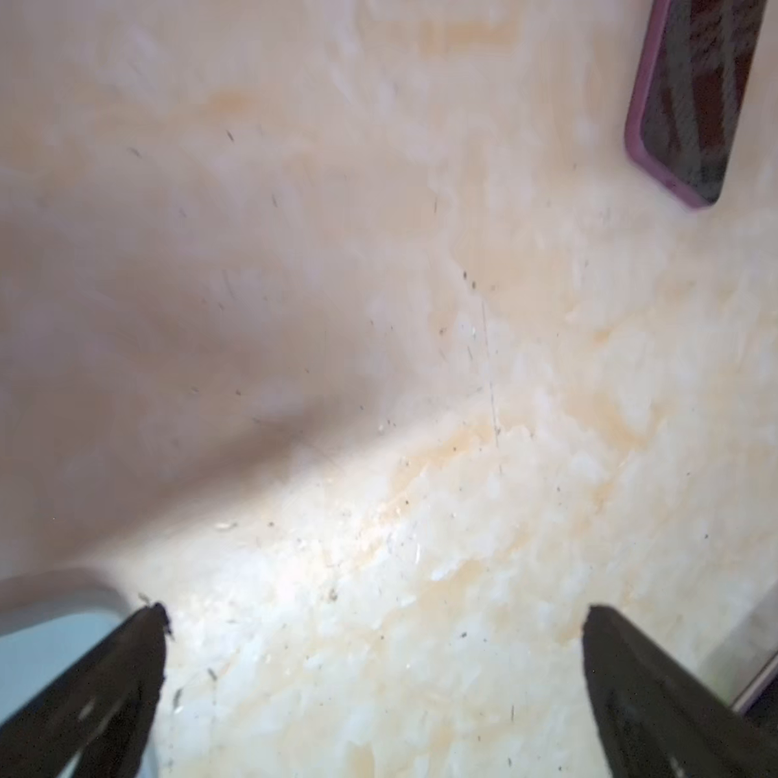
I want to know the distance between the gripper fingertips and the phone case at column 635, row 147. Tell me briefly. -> 0.226 m away.
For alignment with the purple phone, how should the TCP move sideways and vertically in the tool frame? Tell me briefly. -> Shift it 0.161 m right and 0.130 m up.
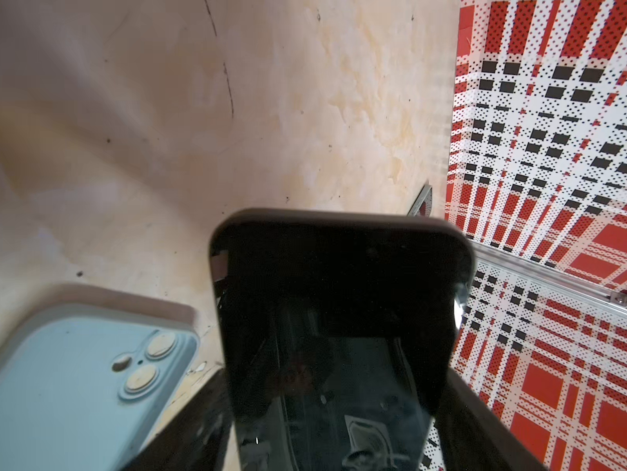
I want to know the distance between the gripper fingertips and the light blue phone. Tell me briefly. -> 0.118 m away.
